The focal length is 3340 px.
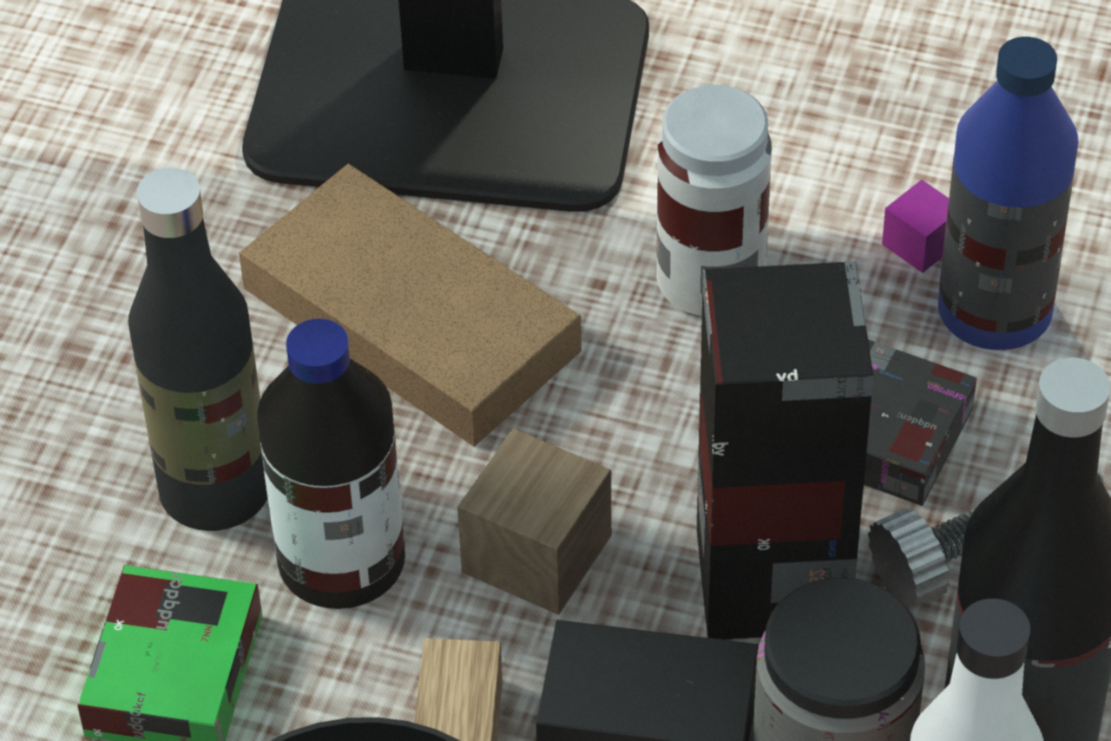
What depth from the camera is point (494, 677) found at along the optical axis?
1645 millimetres

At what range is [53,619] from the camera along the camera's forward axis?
171.6 centimetres

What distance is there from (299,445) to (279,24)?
1.406 ft

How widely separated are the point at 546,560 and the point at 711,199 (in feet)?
0.718

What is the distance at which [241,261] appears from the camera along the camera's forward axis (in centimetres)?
183.6

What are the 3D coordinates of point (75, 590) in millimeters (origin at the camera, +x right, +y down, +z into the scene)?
(-248, 114, 1727)

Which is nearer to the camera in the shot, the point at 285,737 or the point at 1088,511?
the point at 1088,511

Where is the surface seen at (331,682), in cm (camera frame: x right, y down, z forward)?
(-11.3, 15.8, 168.8)

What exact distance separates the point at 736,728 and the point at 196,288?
1.109ft

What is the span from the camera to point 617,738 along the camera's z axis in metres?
1.620

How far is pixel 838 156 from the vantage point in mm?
1912

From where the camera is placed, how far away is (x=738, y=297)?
1572mm

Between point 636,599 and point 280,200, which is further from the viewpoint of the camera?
point 280,200

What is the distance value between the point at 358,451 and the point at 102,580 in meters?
0.187

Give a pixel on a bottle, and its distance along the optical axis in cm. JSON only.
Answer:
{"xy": [1052, 554], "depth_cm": 146.6}

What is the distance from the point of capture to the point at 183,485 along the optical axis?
172.3 cm

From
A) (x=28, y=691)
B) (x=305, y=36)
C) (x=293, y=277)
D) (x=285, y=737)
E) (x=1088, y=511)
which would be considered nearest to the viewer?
(x=1088, y=511)

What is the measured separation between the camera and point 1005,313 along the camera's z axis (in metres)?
1.794
